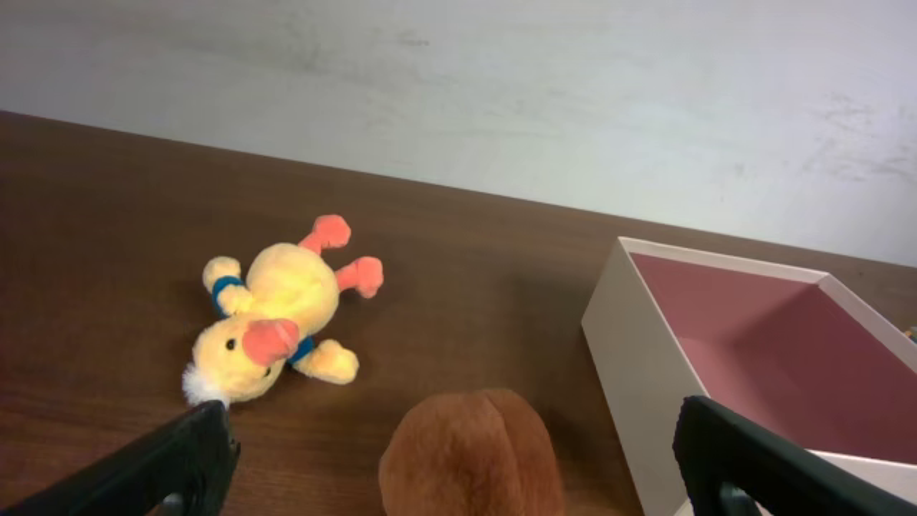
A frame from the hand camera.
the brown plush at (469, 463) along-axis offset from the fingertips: 62 mm
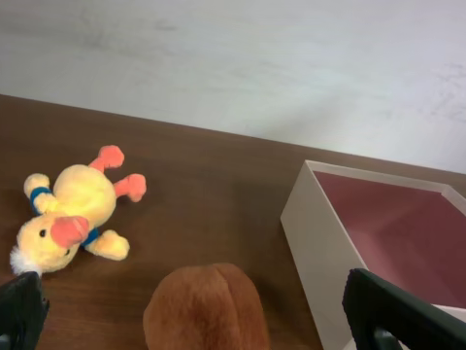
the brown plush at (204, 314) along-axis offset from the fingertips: 62 mm
